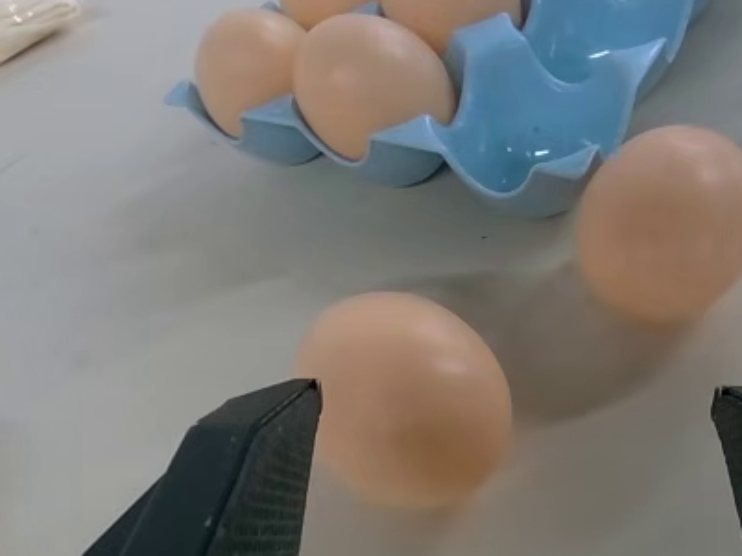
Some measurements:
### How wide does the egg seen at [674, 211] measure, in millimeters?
45 millimeters

